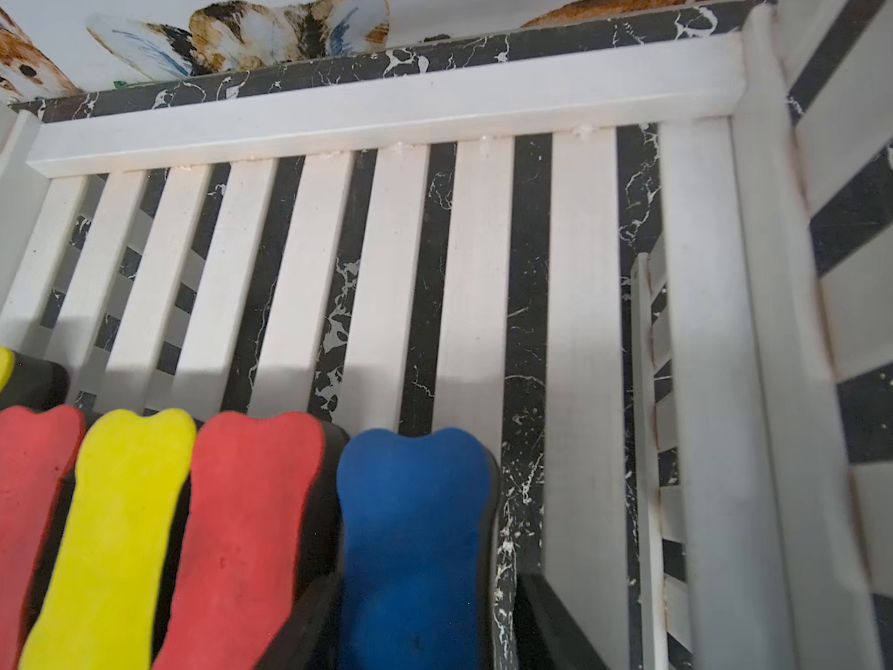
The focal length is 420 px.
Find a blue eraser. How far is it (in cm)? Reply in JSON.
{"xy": [413, 515], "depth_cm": 9.4}
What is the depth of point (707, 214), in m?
0.122
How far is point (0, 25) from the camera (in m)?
0.418
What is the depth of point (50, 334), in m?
0.161
